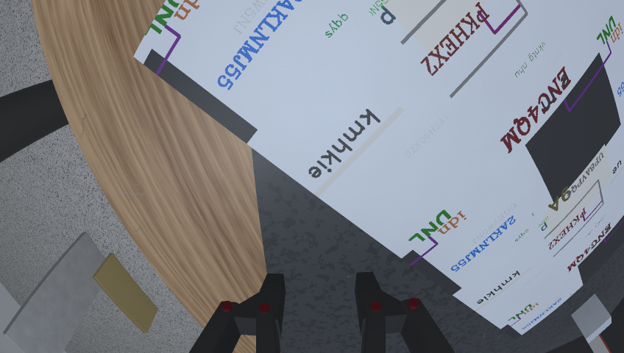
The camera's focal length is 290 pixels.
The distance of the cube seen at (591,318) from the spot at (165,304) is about 1.988 m.
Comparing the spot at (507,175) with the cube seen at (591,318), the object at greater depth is the cube seen at (591,318).
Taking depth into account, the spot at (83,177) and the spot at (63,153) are 0.177 m apart.
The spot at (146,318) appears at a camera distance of 1.439 m.
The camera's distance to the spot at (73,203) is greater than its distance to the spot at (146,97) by 1.134 m.
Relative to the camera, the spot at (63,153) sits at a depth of 1.082 m.
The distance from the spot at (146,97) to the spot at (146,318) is 1.920 m.
